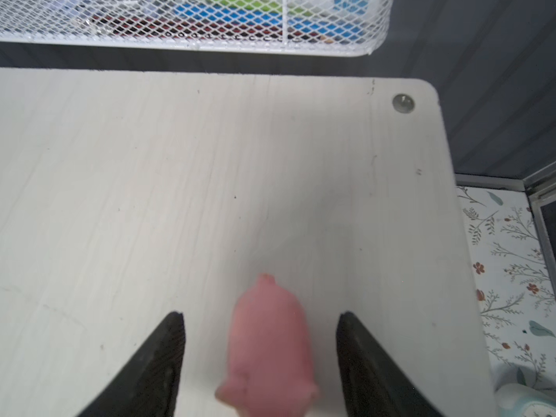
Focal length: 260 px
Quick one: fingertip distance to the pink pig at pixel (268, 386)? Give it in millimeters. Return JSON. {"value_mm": 17}
